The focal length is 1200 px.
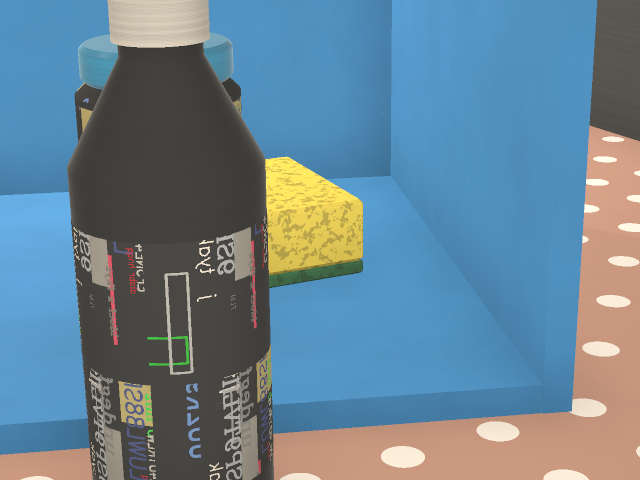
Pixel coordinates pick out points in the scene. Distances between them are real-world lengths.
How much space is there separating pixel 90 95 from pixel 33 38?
0.796 feet

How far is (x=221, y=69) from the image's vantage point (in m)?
0.468

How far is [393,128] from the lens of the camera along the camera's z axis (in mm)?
727

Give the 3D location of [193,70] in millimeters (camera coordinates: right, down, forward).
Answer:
(-38, -50, 358)

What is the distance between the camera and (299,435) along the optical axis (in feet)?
1.482

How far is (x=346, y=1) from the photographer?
707 mm

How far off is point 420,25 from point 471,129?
11.3 centimetres

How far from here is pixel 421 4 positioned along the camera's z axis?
2.078 ft

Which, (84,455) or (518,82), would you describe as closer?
(84,455)

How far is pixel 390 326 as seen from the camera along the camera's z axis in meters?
0.519

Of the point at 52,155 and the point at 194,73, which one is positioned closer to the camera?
the point at 194,73

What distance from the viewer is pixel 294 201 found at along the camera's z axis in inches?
22.42

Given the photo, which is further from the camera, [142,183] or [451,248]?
[451,248]

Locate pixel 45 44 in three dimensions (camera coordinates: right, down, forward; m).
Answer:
(-0.158, -0.112, 0.690)

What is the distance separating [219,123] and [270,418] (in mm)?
104

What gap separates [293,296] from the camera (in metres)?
0.554

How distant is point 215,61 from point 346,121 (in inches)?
10.72
